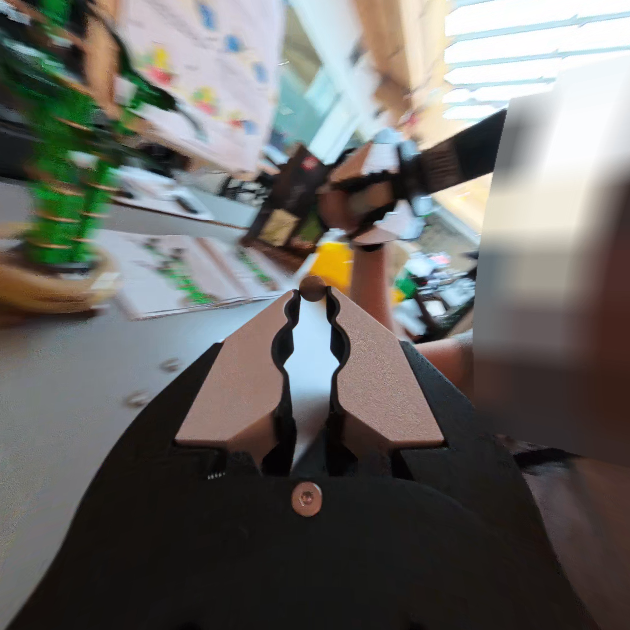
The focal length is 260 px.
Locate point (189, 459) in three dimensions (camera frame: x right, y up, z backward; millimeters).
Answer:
(-29, -33, -61)

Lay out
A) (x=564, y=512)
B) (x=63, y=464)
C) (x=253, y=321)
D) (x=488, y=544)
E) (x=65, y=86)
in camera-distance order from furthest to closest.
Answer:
1. (x=564, y=512)
2. (x=63, y=464)
3. (x=65, y=86)
4. (x=253, y=321)
5. (x=488, y=544)

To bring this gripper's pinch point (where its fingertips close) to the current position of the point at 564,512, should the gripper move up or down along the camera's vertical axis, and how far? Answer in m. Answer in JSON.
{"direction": "down", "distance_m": 0.205}

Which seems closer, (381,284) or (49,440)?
(49,440)

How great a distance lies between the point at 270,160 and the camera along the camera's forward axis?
8.227ft

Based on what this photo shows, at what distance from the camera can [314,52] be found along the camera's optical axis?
4665mm

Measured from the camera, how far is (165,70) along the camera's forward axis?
399 mm

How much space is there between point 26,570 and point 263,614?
20.2 cm

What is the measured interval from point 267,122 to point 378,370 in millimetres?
699

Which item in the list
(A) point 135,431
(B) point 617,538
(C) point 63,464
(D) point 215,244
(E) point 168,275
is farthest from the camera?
(D) point 215,244

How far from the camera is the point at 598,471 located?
255 mm

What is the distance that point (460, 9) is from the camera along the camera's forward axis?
174.76 inches

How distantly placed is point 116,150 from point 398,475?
0.232 metres

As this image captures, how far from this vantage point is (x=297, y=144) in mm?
579

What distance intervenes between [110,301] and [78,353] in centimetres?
8.2

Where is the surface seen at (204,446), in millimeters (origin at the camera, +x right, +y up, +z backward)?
(-27, -32, -64)

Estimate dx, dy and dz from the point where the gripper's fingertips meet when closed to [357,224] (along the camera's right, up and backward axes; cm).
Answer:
(4.6, 8.3, -13.3)

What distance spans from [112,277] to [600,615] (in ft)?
1.629

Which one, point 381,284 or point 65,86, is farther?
point 381,284

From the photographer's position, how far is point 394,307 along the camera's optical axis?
1.119 meters

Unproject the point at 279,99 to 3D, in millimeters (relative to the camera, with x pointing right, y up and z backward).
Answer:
(-656, 3931, -4824)

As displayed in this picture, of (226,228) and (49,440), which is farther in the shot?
(226,228)

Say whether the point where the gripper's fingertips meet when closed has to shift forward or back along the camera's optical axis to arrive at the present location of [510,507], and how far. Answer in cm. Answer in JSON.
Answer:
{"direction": "back", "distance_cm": 10.1}

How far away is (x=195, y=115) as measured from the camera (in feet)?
1.511

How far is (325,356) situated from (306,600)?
1.527ft

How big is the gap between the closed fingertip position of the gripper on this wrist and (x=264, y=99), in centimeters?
61.3

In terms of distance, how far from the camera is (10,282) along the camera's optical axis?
19.7 centimetres
